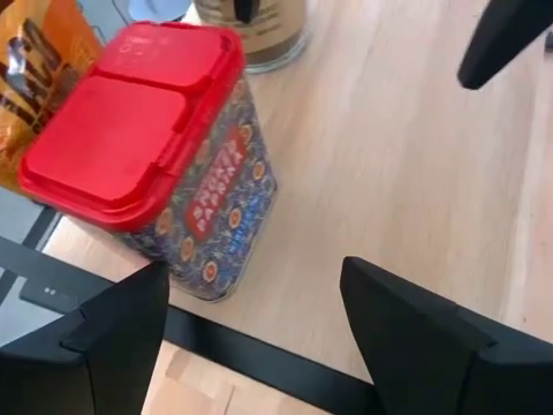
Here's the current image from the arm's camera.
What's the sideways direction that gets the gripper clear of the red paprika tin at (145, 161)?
right

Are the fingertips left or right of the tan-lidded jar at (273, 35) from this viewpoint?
left

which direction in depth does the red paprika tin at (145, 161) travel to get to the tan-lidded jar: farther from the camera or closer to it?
farther

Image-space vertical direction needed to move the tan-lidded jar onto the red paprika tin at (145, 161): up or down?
down

